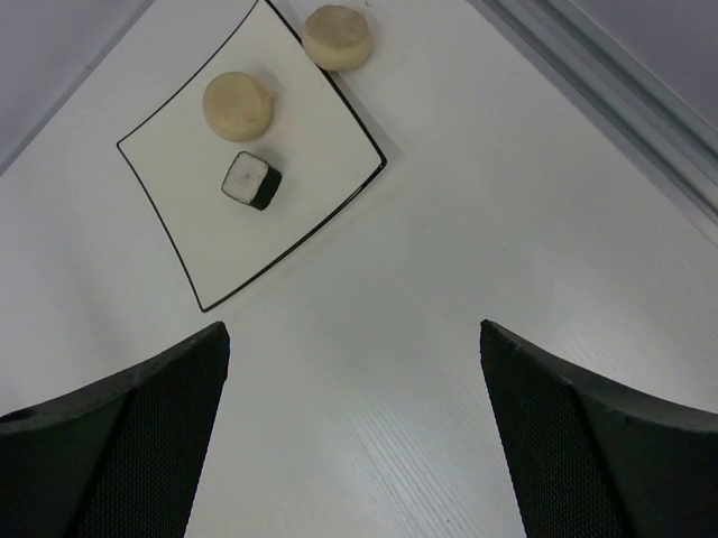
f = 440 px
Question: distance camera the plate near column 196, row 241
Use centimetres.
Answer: Roughly 42.9 cm from the viewpoint.

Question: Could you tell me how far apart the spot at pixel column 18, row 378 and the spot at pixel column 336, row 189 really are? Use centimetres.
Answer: Best guess: 44.2 cm.

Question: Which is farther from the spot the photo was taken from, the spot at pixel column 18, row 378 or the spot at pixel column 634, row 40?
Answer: That's the spot at pixel column 18, row 378.

